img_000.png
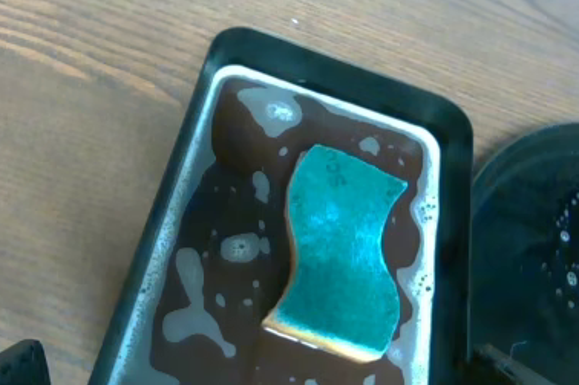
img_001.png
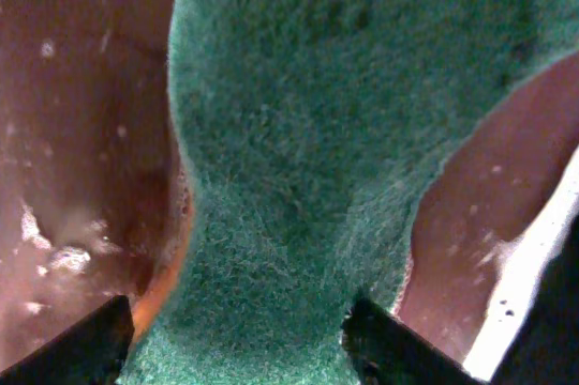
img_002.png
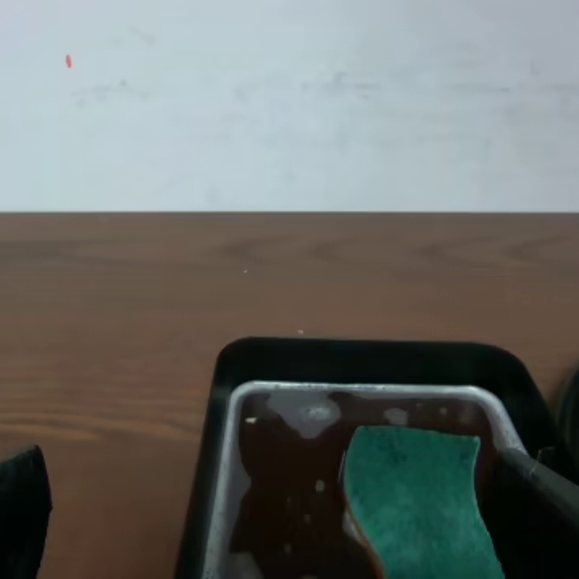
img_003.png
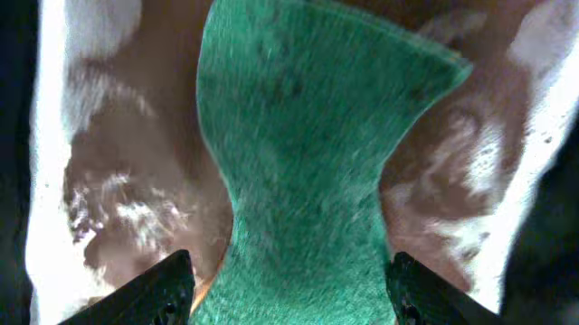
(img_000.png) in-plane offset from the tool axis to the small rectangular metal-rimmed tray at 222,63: 2.4 cm to the left and 0.2 cm up
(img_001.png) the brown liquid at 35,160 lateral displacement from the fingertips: 5.0 cm to the left
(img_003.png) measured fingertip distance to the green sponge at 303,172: 3.1 cm
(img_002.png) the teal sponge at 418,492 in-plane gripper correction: 7.1 cm to the right and 12.3 cm down
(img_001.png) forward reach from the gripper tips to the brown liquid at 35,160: 1.0 cm
